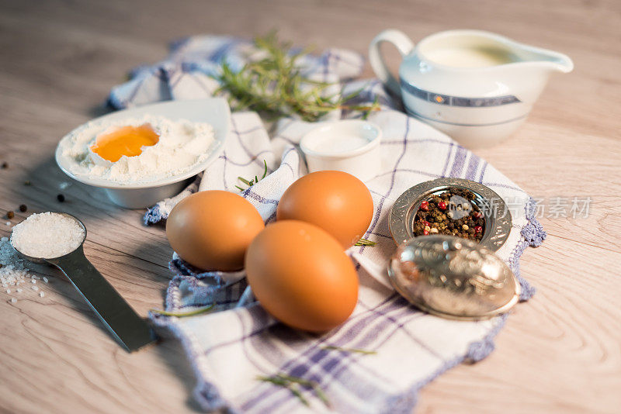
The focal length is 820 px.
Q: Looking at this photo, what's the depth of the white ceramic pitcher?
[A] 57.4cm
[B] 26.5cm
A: A
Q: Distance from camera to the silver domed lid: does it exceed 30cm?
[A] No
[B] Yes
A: B
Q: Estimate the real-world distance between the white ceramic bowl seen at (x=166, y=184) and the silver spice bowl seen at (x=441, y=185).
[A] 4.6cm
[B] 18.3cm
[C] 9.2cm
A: B
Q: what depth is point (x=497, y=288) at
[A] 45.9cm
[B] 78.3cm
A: A
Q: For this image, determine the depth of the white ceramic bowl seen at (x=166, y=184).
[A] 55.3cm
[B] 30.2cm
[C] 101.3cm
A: A
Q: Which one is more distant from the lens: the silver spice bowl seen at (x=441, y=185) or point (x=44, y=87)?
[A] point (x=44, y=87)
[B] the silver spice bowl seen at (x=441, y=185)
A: A
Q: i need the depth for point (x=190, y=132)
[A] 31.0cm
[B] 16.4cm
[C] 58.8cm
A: C
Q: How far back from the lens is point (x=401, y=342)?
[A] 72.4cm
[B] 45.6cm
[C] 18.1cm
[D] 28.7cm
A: B
